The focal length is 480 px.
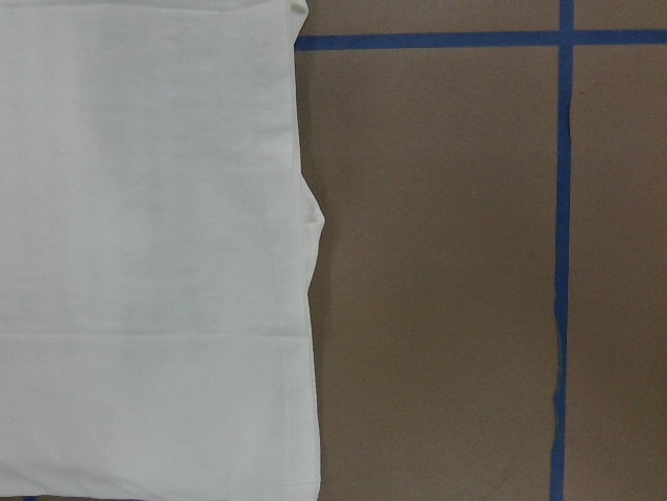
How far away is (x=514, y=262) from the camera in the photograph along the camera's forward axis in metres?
0.34

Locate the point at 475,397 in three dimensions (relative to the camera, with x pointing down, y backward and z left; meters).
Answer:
(0.108, -0.351, -0.103)

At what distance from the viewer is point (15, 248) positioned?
0.34 meters

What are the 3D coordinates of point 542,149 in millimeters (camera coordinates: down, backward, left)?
(-70, -339, -146)

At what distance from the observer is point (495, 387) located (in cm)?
35.0

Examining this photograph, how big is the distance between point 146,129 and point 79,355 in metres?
0.17

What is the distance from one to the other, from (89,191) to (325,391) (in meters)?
0.22

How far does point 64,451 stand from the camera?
35.0cm

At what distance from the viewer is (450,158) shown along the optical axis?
34.0 centimetres

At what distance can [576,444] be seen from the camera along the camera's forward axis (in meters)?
0.35

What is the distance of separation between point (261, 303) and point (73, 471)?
0.19 meters

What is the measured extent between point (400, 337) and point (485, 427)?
91mm

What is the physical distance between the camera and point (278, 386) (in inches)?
13.65

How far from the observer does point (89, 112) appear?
0.34 meters

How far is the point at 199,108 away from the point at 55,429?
0.25 metres

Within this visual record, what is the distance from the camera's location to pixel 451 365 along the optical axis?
1.146 feet

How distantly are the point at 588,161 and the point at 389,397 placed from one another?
8.65 inches

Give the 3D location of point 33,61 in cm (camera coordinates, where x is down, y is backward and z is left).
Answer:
(-13.1, -33.6, 21.1)
